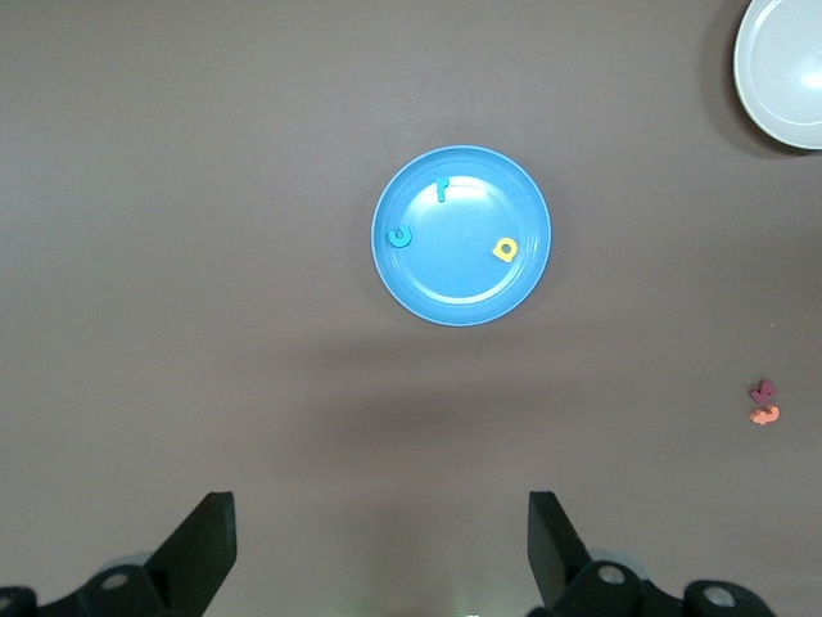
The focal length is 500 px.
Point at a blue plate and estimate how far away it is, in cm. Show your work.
Location: (460, 230)
Endpoints: (381, 276), (541, 195)
Size in the image = sqrt((541 - 381)^2 + (276 - 195)^2) = 179 px
True size: about 19.7 cm
Distance from the camera = focal length * true size / size in the image = 500 * 19.7 / 179 = 55.0 cm
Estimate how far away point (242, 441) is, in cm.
62.2
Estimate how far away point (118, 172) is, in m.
0.57
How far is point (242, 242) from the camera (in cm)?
57.7
